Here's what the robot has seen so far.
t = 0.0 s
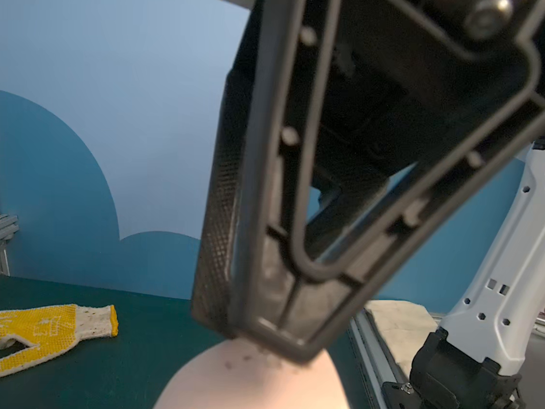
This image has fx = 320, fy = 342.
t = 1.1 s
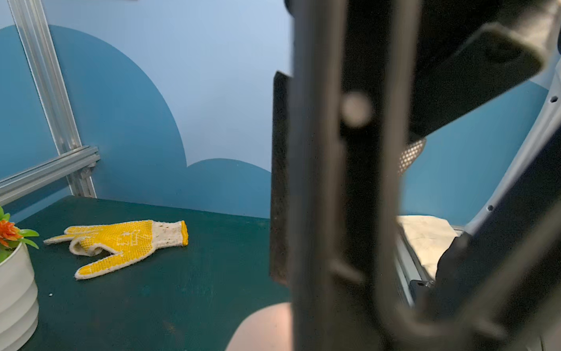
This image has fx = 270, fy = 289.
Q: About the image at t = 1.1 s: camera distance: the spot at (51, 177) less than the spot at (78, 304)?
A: no
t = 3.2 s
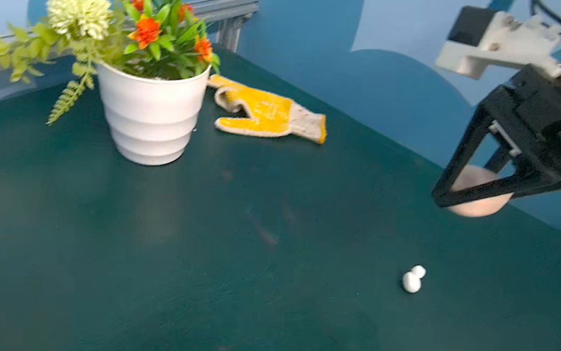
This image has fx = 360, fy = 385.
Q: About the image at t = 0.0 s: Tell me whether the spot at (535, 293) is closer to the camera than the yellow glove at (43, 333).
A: yes
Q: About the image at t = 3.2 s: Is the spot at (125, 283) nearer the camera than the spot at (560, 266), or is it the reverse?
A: the spot at (125, 283)
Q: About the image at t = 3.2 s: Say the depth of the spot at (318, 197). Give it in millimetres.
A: roughly 478 millimetres
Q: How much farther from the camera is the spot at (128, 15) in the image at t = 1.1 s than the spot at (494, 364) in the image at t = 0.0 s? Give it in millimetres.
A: 234 millimetres
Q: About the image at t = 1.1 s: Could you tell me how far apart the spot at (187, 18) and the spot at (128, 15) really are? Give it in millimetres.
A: roughly 106 millimetres
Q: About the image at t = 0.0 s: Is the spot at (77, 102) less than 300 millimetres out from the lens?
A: no
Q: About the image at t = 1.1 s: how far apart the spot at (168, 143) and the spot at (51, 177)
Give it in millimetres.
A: roughly 220 millimetres
